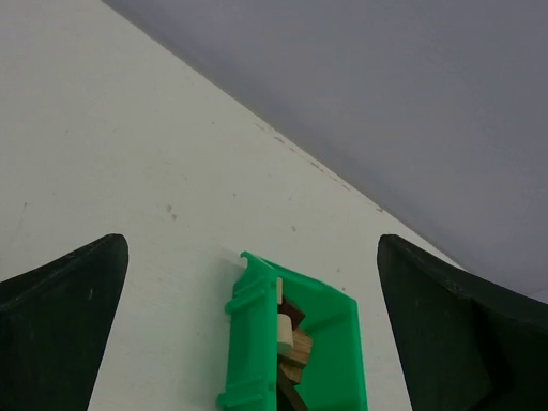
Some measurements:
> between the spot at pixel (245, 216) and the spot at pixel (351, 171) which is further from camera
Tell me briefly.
The spot at pixel (351, 171), I'd say.
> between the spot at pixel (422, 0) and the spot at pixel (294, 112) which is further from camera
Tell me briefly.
The spot at pixel (294, 112), I'd say.
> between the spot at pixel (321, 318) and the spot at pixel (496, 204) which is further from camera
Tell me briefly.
The spot at pixel (496, 204), I'd say.
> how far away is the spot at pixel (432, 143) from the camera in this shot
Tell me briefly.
Close to 67.0 cm.
